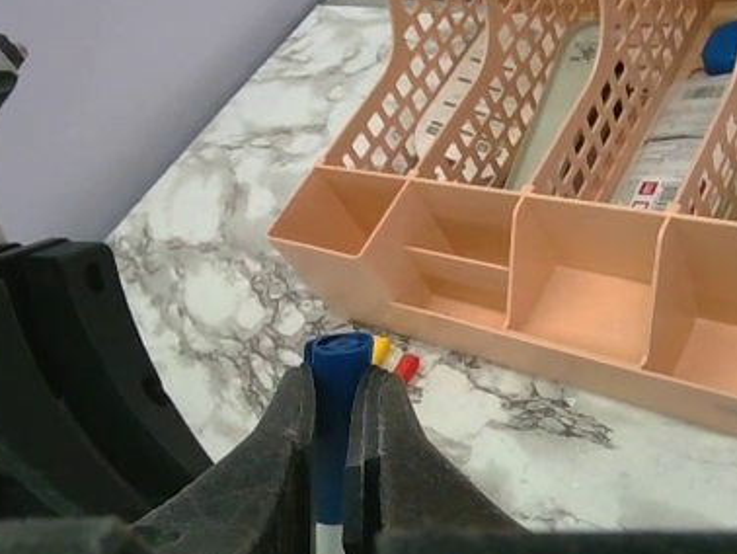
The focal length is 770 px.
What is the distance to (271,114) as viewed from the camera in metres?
0.762

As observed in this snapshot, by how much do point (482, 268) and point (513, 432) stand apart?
94mm

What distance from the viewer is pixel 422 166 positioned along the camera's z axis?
0.469 metres

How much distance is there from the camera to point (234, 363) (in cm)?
56.9

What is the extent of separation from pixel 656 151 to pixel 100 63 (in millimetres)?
527

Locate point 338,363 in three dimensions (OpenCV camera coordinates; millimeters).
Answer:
(-5, 16, 139)

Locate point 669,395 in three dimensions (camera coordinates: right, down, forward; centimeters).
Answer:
(14.9, 5.8, 37.5)

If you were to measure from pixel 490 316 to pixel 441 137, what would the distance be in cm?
11.6

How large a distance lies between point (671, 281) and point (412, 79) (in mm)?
269

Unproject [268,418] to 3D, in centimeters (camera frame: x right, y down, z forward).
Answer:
(-1.5, 2.1, 11.5)

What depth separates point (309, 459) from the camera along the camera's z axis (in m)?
0.097

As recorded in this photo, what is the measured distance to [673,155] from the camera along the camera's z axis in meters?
0.473

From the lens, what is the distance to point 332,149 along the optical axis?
0.522 m

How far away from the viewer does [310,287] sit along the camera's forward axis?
1.739 ft

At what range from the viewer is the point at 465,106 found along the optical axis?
48.9 centimetres

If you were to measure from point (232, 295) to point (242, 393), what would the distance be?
100mm

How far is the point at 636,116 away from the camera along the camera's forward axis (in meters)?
0.502

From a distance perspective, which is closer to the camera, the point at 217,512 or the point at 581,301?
the point at 217,512

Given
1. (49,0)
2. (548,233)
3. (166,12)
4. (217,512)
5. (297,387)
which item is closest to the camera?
(217,512)

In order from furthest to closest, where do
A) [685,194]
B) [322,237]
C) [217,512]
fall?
[322,237], [685,194], [217,512]

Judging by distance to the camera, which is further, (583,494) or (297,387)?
(583,494)

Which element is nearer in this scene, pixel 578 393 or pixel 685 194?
pixel 685 194

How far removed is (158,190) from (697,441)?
1.864 ft
